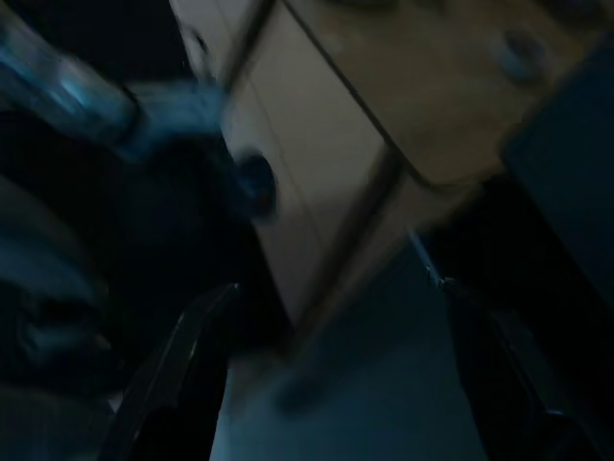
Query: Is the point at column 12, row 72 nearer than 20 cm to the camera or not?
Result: Nope.
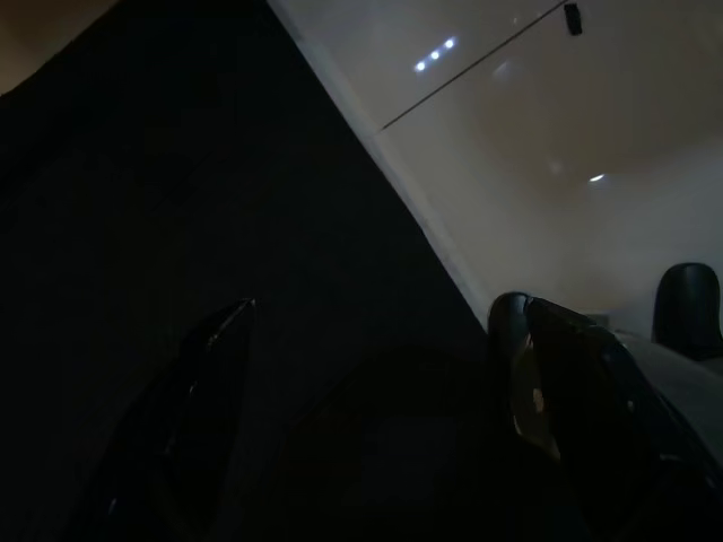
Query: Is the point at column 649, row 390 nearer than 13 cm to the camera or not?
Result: Yep.
